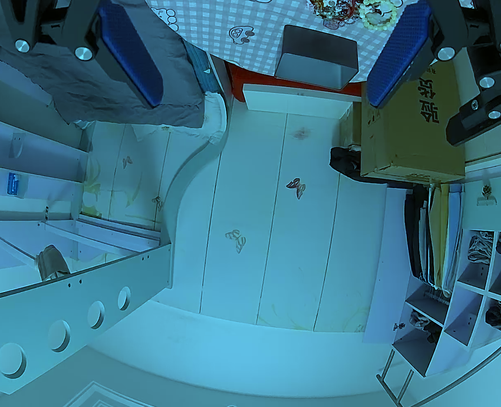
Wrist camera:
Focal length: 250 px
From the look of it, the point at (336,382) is 5 ft from the camera.
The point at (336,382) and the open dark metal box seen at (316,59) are 7 ft apart.
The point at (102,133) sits 6 ft from the camera.
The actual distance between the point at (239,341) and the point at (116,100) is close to 6 ft.
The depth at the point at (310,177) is 5 ft.
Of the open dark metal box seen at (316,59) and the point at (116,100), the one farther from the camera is the point at (116,100).
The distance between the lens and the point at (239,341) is 5 ft.
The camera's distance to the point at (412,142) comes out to 3 ft.
